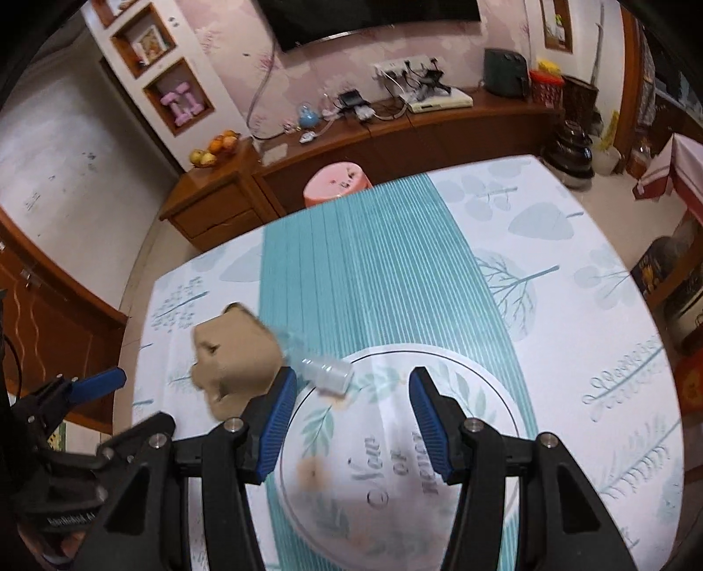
Operator: From point 153,233, how far is point 169,355 in metres? Reply in plain English.
Robot: Between point 153,233 and point 169,355, the distance is 2.446m.
Operator: Point 230,209 is it farther from camera than point 169,355?
Robot: yes
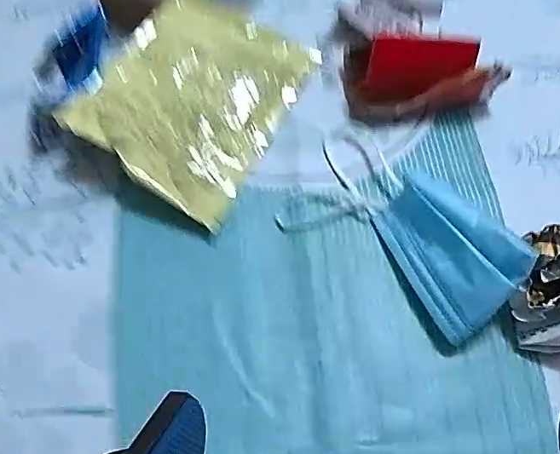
Operator: From the blue face mask at 451,261, how far is the red packet at 421,69 in metres? Reply in plain English.
Robot: Between the blue face mask at 451,261 and the red packet at 421,69, the distance is 0.126m.
Operator: Point 41,85 is it farther from camera than the red packet at 421,69?
Robot: yes
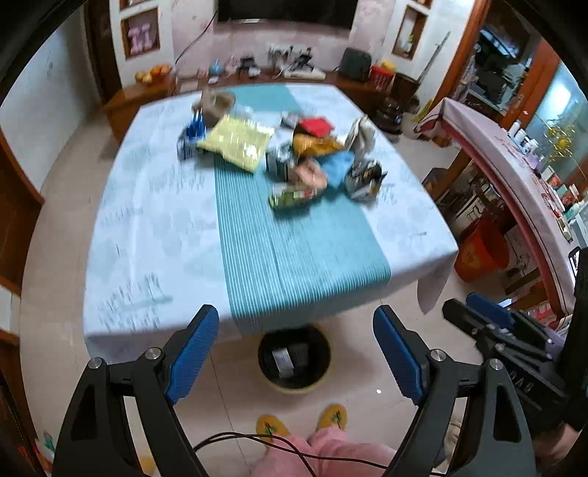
Operator: From the red bucket at 481,256, how far is point 185,135 in metres? Reply in plain English.
Robot: Between the red bucket at 481,256 and point 185,135, the distance is 1.377m.
Operator: The red bucket at 481,256 is it farther from camera than the sideboard at 268,79?
Robot: no
